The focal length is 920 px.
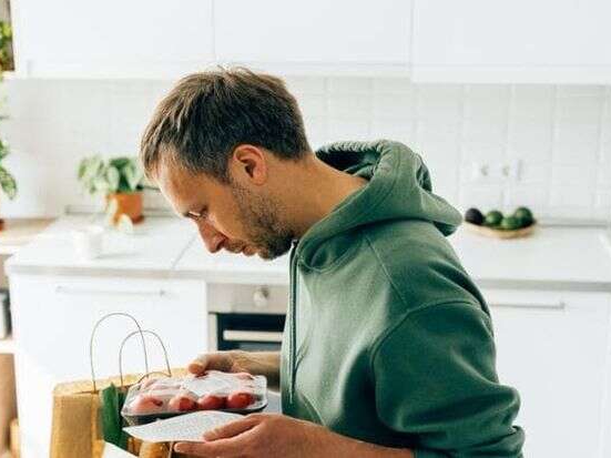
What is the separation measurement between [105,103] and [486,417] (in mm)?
2274

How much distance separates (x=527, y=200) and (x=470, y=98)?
0.39 meters

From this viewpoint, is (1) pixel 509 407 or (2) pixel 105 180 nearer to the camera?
(1) pixel 509 407

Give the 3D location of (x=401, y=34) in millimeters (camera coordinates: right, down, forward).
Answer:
(279, -562, 2682)

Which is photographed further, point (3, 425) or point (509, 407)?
point (3, 425)

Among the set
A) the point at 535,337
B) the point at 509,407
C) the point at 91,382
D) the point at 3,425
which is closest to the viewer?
the point at 509,407

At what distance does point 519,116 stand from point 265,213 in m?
1.84

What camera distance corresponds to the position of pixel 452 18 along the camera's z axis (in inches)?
104

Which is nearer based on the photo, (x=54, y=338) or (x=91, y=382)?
(x=91, y=382)

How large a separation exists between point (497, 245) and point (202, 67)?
1.04 metres

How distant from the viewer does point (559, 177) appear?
3.08 metres

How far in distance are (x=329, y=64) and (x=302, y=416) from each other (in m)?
1.52

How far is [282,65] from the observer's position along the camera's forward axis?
8.97ft

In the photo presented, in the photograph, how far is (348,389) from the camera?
1.25 metres

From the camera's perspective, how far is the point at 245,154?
1356mm

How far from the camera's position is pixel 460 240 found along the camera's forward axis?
114 inches

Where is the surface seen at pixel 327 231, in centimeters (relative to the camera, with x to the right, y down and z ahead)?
(3, 0, 134)

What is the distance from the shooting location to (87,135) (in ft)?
10.4

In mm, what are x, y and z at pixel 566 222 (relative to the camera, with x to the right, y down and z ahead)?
(867, -22, 3096)

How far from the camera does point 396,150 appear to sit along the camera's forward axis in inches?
57.7

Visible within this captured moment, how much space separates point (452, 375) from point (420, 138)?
200 centimetres

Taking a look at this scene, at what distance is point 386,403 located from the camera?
1.21m

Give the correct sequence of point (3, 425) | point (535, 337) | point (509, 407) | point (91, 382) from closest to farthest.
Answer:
point (509, 407)
point (91, 382)
point (535, 337)
point (3, 425)
